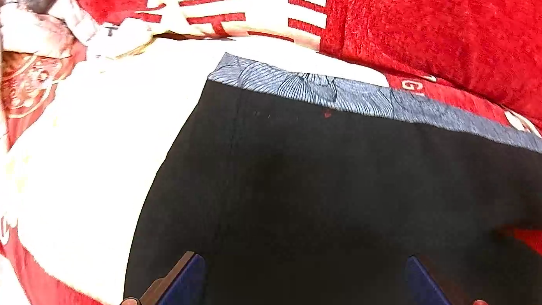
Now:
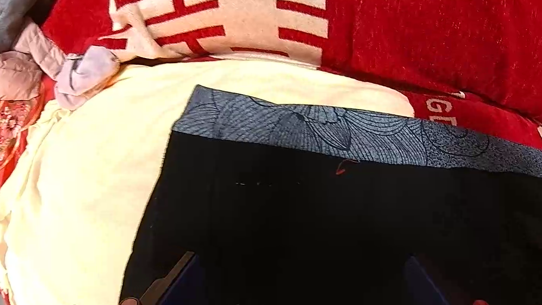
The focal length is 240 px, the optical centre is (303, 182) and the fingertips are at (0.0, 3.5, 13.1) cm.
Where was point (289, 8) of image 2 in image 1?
[297, 4]
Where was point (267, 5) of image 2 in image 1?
[281, 0]
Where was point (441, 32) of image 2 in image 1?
[413, 27]
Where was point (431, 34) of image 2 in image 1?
[406, 29]
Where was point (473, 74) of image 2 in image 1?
[440, 61]
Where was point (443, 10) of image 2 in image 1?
[416, 10]
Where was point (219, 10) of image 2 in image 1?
[242, 0]
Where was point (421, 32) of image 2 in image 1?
[398, 26]
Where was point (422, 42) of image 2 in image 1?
[399, 34]
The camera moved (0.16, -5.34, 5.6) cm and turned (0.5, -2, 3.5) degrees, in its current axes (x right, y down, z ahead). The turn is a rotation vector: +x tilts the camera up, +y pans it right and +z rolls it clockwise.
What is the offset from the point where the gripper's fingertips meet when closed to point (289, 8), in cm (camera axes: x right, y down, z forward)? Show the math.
In image 1: (297, 4)
Lens distortion: too large to triangulate
Depth by eye: about 18.1 cm
Right of the camera: about -1.3 cm
Down from the camera: about -16.2 cm
From the fingertips = (right, down, depth) - fingertips = (-1.3, -16.2, 18.1) - (0.0, 3.5, 13.1) = (-1.3, -19.7, 5.0) cm
Would the fingertips close on that exact spot? no
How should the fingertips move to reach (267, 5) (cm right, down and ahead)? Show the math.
In image 1: (281, 0)
Lens distortion: too large to triangulate
Depth by eye: about 17.9 cm
Right of the camera: about -3.4 cm
Down from the camera: about -16.7 cm
From the fingertips = (right, down, depth) - fingertips = (-3.4, -16.7, 17.9) - (0.0, 3.5, 13.1) = (-3.4, -20.2, 4.8) cm
Would the fingertips close on that exact spot? no
